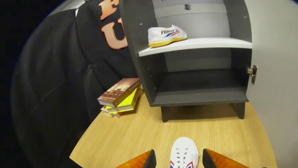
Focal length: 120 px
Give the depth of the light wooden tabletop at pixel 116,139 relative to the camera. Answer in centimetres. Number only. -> 48.0
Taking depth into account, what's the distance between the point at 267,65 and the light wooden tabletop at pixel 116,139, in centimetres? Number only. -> 63.1
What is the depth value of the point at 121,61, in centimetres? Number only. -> 97.1
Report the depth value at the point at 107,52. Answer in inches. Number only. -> 38.2
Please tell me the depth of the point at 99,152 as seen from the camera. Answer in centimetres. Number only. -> 43.5
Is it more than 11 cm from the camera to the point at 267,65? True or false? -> True.
